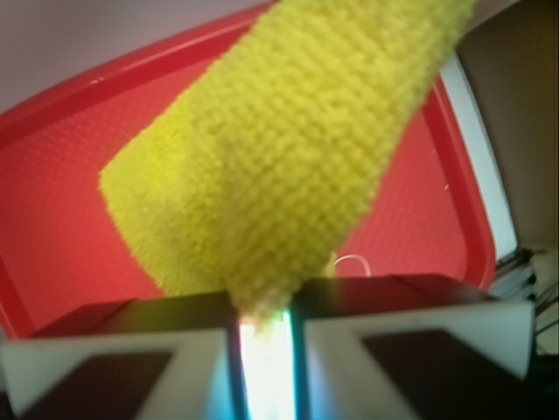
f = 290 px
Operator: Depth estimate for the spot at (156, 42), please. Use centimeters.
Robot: 20.1
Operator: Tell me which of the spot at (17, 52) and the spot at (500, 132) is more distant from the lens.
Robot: spot at (500, 132)
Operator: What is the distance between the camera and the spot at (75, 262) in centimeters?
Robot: 21.9
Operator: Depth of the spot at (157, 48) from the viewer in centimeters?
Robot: 20.0
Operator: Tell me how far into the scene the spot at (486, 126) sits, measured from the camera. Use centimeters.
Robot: 24.0
